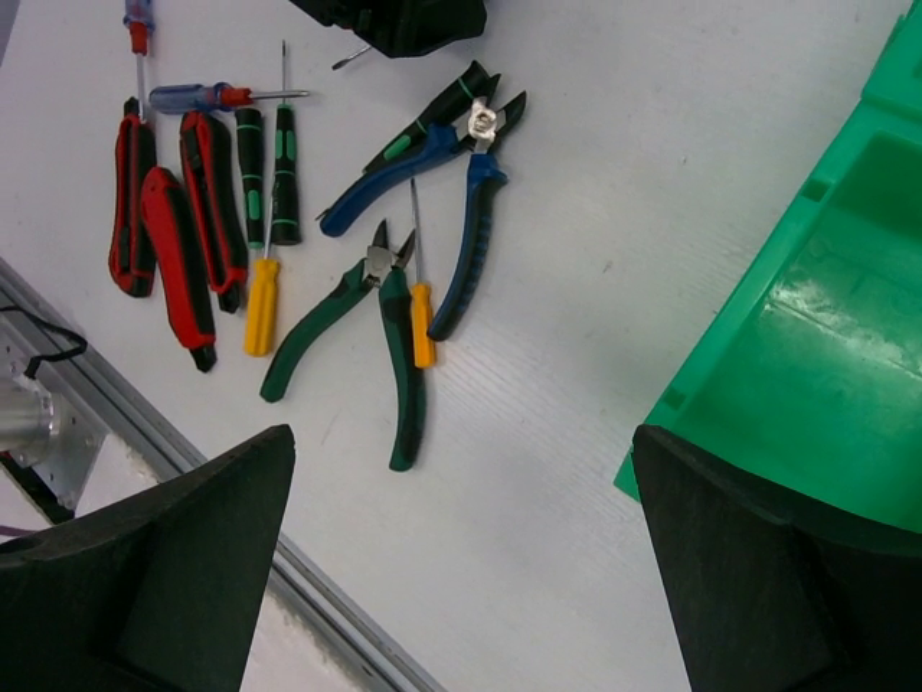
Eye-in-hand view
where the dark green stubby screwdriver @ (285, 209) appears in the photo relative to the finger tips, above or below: Above.
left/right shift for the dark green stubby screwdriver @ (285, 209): 4.7 inches left.
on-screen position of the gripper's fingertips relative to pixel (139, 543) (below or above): Above.
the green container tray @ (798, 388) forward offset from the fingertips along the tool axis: 3.1 inches.
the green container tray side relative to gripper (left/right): Right.
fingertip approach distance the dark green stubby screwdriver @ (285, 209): 9.6 inches.
